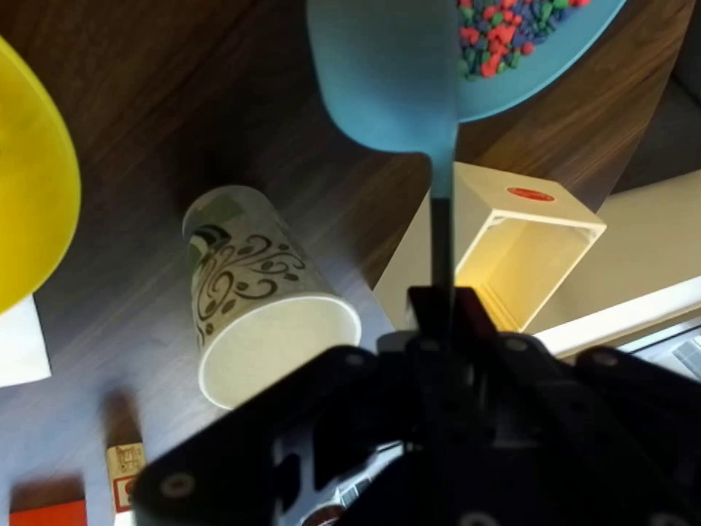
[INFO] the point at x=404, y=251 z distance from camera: 43.2 cm
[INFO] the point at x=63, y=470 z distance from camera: 45.8 cm
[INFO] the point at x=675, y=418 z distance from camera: 10.4 cm
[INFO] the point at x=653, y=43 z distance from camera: 40.1 cm
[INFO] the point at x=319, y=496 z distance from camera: 10.9 cm
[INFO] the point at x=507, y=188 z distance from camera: 39.5 cm
